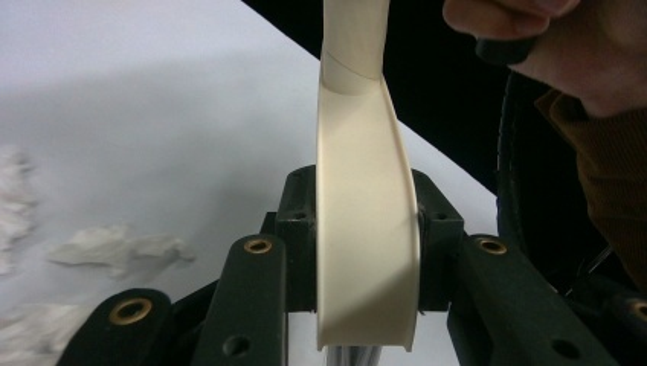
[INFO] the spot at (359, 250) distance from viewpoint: 3 inches
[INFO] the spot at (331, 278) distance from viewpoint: 3 inches
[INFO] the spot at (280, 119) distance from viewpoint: 12 inches
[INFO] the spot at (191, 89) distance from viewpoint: 11 inches
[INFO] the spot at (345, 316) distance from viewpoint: 3 inches
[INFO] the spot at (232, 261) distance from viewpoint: 3 inches
